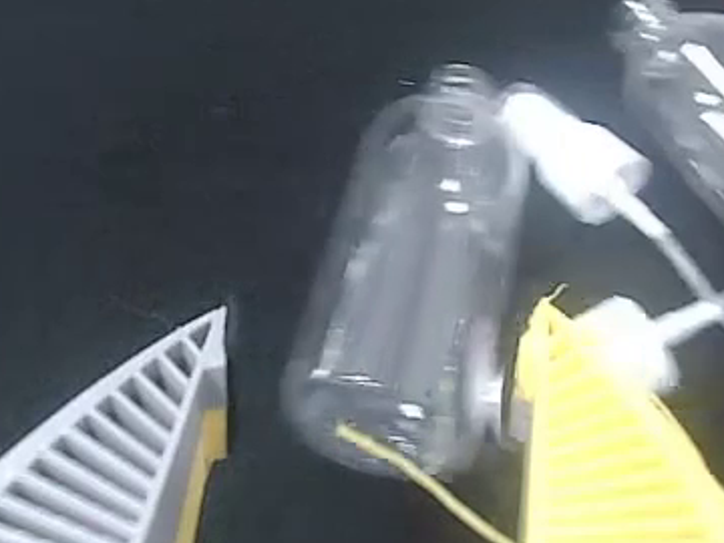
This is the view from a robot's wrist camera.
**Question:** How far does point column 584, row 350 lie from the point of view of this shot? Answer in a sentence.
**Answer:** From the viewpoint of this photo, point column 584, row 350 is 4.9 inches away.

**Question:** Straight-line distance, point column 89, row 336 to point column 258, row 13? Answer in a sentence.
**Answer:** Taking depth into account, point column 89, row 336 and point column 258, row 13 are 5.9 inches apart.

**Question:** How far does the camera sit from point column 171, row 137? Answer in a sentence.
**Answer:** Measured from the camera, point column 171, row 137 is 11.5 inches away.

**Question:** Find the depth of point column 35, row 206. Answer in a sentence.
**Answer:** From the lens, point column 35, row 206 is about 10.7 inches away.

**Question:** How far is point column 89, row 336 from where the picture was taken? Answer in a sentence.
**Answer:** The z-distance from the camera to point column 89, row 336 is 9.6 inches.

**Question:** the camera and point column 25, row 5 less than 6 inches apart?
**Answer:** no

**Question:** How far do you reckon point column 544, row 25 is from point column 25, row 5? Answer in a sentence.
**Answer:** The distance from point column 544, row 25 to point column 25, row 5 is 7.6 inches.

